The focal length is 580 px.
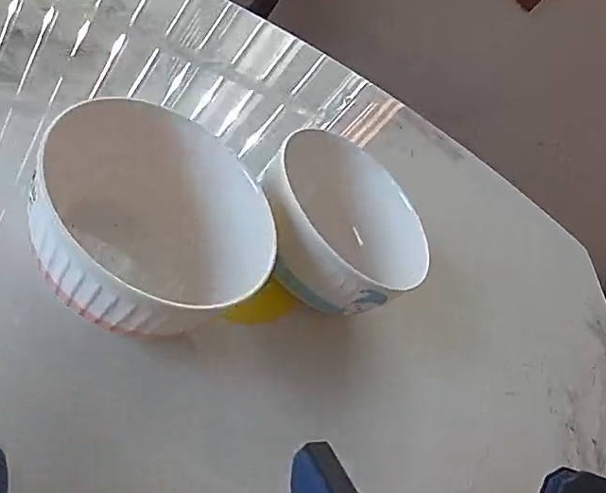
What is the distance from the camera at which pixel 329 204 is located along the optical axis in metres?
0.396

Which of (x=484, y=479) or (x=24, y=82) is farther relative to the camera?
(x=484, y=479)

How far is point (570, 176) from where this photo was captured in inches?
66.72

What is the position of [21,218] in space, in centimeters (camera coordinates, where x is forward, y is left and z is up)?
(26.6, 14.0, 1.6)

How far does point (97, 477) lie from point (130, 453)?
0.80 inches

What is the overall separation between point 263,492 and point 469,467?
19.1cm

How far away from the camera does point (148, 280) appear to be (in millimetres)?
295

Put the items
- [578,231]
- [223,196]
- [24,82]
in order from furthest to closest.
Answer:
[578,231] > [24,82] > [223,196]

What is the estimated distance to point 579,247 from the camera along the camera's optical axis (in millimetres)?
892

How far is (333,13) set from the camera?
1.187m

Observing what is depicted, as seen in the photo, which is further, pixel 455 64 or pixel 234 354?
pixel 455 64

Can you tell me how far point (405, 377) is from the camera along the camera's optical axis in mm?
394

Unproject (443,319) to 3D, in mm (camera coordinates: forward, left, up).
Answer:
(469, -118, -57)

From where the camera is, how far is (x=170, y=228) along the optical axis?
30.3cm

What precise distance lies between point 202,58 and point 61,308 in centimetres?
28.3

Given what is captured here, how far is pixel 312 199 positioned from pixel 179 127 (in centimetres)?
12.8

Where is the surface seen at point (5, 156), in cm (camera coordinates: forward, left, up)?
(28.1, 15.8, 5.2)

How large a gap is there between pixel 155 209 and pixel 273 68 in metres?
0.274

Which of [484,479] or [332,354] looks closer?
[332,354]

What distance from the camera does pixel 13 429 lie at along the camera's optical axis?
207 millimetres

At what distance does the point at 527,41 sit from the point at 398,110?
85.6cm

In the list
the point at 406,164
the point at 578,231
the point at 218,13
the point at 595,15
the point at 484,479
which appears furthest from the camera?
the point at 578,231

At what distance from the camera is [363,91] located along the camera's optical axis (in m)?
0.627
